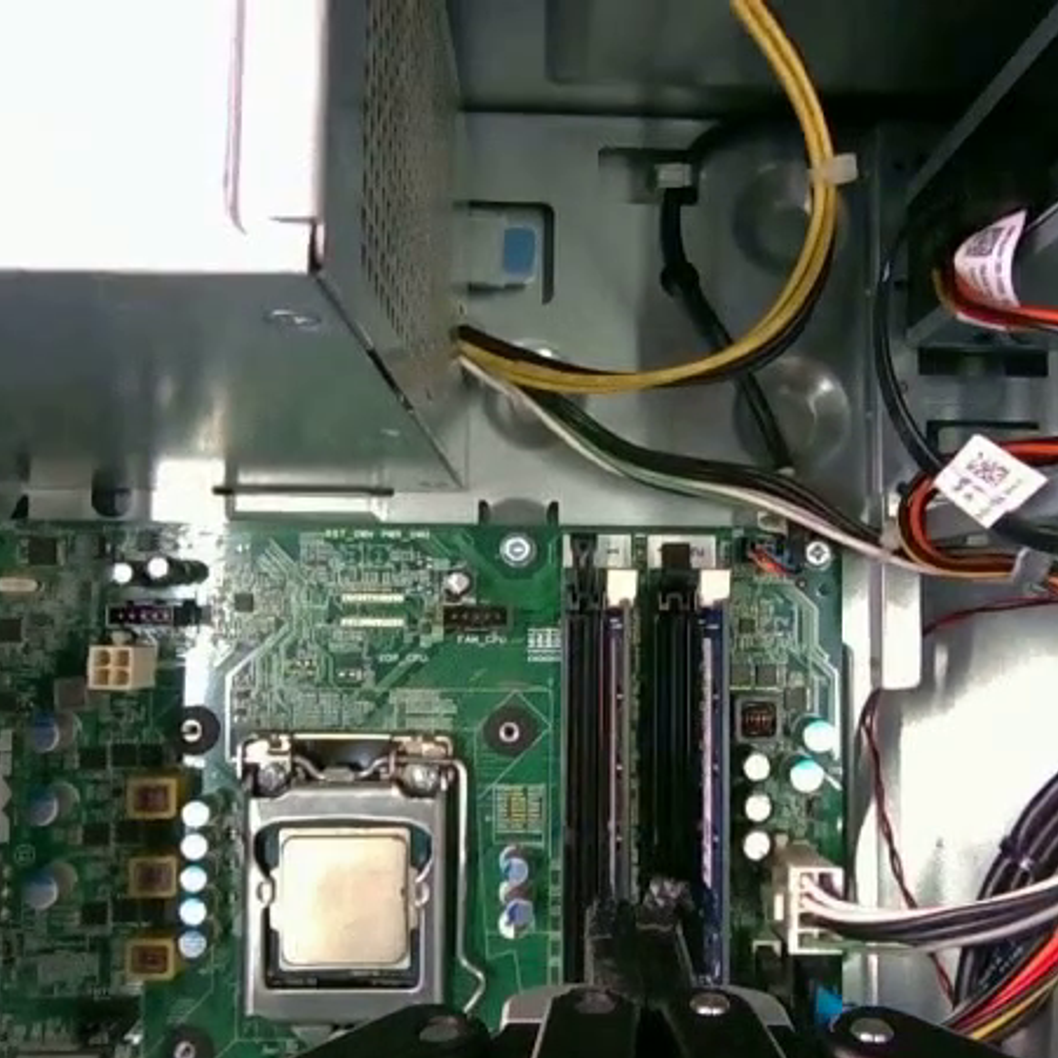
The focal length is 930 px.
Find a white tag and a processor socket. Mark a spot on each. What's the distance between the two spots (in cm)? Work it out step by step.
White tag: pixel (984, 482), depth ≈ 15.6 cm
Processor socket: pixel (348, 901), depth ≈ 21.4 cm
Gap in the image plane ≈ 15.1 cm
Depth gap = 21.4 - 15.6 = 5.8 cm
Total distance = √(gap in the image plane² + depth gap²) = √(15.1² + 5.8²) = 16.2 cm
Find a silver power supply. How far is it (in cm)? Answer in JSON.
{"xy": [90, 212], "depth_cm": 8.2}
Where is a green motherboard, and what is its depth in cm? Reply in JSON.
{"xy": [418, 681], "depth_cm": 22.3}
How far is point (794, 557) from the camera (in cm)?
22.2
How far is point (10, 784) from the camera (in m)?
0.218
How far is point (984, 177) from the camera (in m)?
0.173
